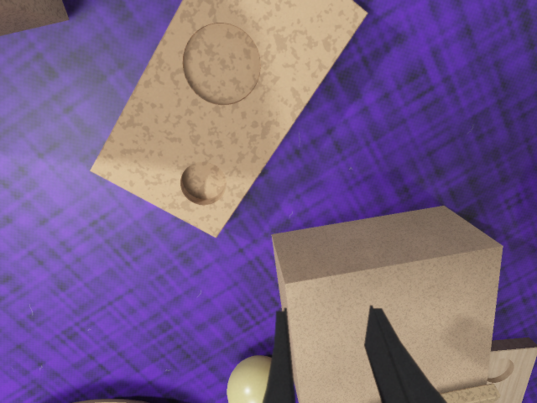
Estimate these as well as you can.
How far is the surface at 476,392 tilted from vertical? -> 23°.
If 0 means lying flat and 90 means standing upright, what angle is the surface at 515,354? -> 1°.
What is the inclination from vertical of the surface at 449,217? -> 0°.
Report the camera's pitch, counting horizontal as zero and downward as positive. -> 68°.
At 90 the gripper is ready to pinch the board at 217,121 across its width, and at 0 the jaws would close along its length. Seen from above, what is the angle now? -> 55°.
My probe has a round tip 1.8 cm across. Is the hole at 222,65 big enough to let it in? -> Yes.
